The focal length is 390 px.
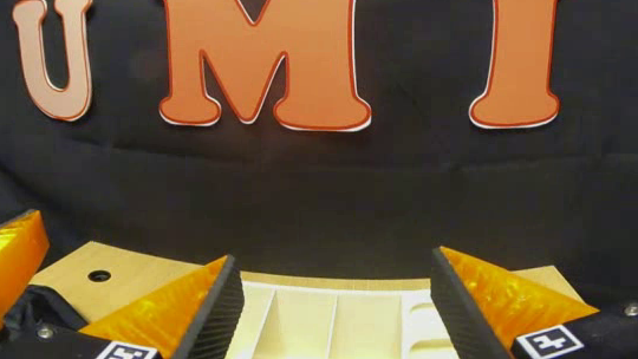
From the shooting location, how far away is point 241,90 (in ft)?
1.96

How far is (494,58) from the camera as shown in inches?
20.08

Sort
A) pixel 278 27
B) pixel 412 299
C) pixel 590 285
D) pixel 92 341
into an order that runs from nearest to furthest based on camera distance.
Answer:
pixel 92 341 → pixel 412 299 → pixel 278 27 → pixel 590 285

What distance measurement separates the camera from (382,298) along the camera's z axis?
0.47 metres

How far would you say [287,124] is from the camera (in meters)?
0.61

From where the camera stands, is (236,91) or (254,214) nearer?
(236,91)

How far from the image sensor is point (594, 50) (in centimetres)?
47.6

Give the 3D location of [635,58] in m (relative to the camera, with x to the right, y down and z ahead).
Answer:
(0.556, -0.197, 0.466)

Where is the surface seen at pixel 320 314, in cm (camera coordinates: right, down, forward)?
(0.2, 21.6, 50.3)

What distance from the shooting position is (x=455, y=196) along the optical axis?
0.64 meters

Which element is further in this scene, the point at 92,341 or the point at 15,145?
the point at 15,145

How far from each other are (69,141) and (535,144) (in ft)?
3.09

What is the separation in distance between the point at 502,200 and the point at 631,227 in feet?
1.16

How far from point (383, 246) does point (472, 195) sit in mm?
197

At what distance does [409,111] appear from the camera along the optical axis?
577 millimetres

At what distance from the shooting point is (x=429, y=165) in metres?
0.62

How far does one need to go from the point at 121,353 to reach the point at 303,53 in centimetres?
54.2

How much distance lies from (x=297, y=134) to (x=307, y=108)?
0.06 metres

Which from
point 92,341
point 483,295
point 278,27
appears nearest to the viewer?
point 92,341

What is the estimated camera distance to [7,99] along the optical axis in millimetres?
731

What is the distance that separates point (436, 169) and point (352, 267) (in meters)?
0.29

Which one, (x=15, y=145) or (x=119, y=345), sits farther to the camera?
(x=15, y=145)

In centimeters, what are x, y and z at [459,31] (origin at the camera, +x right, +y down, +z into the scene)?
(21.3, -24.2, 50.3)
